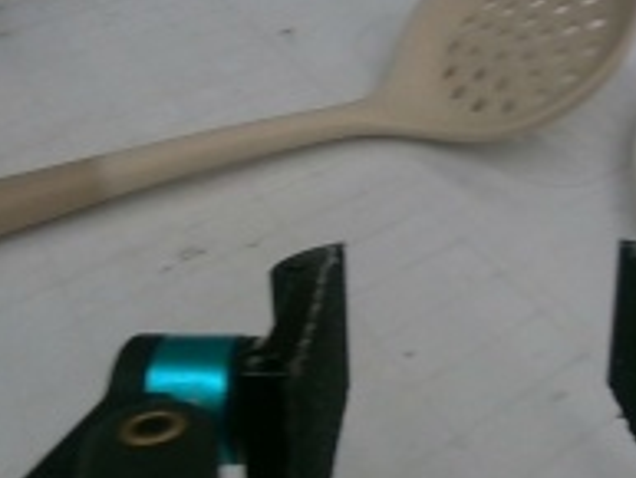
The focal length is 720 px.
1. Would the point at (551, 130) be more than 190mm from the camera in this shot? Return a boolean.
True
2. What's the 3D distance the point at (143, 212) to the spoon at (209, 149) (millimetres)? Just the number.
32
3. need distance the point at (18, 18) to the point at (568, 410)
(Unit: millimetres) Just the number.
326
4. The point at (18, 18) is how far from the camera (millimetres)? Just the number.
376
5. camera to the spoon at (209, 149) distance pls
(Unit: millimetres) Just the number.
266
